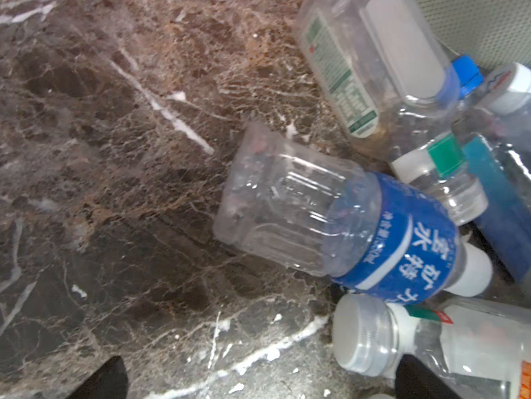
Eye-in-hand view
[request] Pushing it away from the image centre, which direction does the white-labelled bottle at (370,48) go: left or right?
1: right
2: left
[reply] 1: right
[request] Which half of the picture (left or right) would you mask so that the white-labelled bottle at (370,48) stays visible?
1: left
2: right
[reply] 1: left
